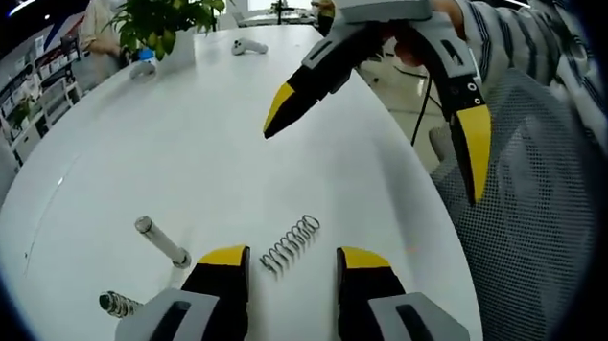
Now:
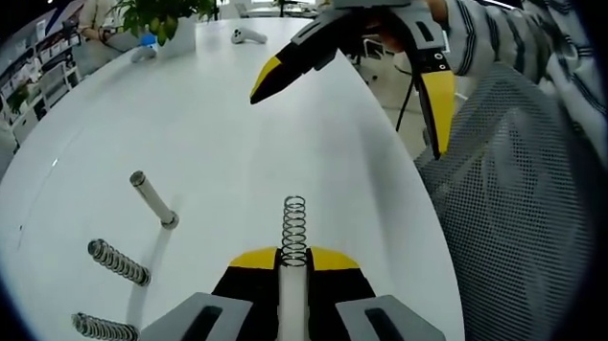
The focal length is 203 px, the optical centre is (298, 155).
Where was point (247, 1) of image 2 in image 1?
[244, 10]
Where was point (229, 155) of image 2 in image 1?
[239, 182]
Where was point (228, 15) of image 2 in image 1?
[226, 26]
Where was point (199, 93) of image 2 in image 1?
[202, 111]
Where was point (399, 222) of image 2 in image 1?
[421, 244]
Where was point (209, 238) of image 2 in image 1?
hidden
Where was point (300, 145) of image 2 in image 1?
[314, 167]
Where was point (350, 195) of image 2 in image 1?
[371, 221]
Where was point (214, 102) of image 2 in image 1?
[218, 122]
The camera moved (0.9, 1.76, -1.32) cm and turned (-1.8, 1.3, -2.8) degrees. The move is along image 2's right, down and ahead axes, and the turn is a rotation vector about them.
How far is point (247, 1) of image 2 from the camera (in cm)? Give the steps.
Match in image 1: (244, 10)
Lens distortion: too large to triangulate
Depth by eye ≈ 377.3 cm
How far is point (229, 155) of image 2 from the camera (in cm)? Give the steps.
Match in image 1: (239, 182)
Lens distortion: small
With the camera's turn undone = (239, 182) rotated by (1.8, -1.3, 2.8) degrees = (233, 173)
Disparity in y = 173 - 155 = 18 px
Pixels from centre = 173 - 155 = 18 px
Depth = (focal length * move down - pixels from centre * move ahead) / disparity = (203 * 1.76 - 18 * (-1.32)) / 18 = (357.28 - (-23.76)) / 18 = 381.04 / 18 = 21.2 cm
